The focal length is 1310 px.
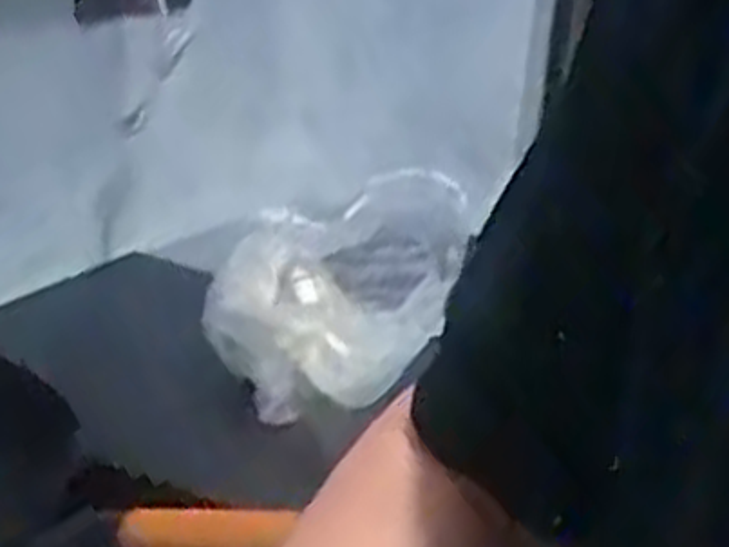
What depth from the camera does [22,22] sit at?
112.4cm

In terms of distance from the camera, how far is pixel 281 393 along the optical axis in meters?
0.922

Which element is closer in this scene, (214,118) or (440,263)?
(440,263)

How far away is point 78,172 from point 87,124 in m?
0.058

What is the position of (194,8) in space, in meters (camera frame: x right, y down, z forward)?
(-0.170, -0.265, 1.311)

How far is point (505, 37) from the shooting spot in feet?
5.336

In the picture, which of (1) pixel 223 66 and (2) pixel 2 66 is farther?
(1) pixel 223 66

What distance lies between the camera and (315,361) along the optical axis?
2.814ft

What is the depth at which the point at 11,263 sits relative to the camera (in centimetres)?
127.3

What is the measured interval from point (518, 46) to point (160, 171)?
50.1 cm

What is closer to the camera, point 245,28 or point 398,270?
point 398,270

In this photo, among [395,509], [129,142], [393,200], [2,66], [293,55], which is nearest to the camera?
[395,509]

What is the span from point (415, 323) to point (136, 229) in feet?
1.674

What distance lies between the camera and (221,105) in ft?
4.931

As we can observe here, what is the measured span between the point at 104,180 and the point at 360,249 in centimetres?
45.5

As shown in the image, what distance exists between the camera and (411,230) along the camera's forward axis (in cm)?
101.0

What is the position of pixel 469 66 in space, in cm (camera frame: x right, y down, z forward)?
(12.9, -25.4, 161.4)

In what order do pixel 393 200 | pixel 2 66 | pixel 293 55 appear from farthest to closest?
pixel 293 55, pixel 2 66, pixel 393 200

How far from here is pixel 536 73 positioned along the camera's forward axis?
1.493 metres

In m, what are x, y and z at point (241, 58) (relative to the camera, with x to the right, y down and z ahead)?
(-0.139, -0.243, 1.483)

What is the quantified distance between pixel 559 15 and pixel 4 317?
71.5 cm

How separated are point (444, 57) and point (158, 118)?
39.4cm

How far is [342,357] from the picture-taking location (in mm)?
882
